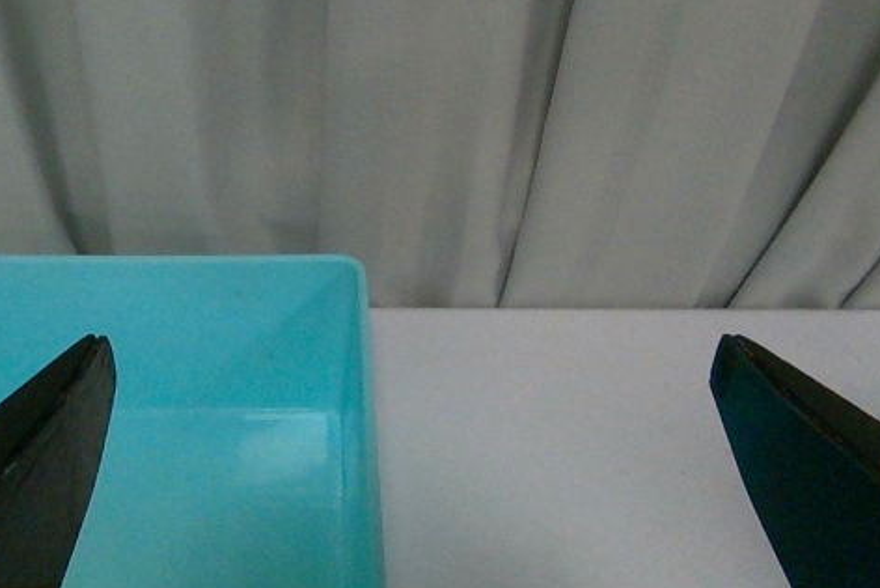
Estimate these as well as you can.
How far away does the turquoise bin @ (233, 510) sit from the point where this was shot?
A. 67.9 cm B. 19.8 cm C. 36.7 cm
C.
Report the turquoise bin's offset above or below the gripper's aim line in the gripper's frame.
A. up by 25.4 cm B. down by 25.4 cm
B.
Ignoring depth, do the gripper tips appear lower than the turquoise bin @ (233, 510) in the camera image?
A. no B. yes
A.
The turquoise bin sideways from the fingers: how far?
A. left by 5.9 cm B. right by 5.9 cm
A.
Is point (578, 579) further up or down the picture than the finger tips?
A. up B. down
B.
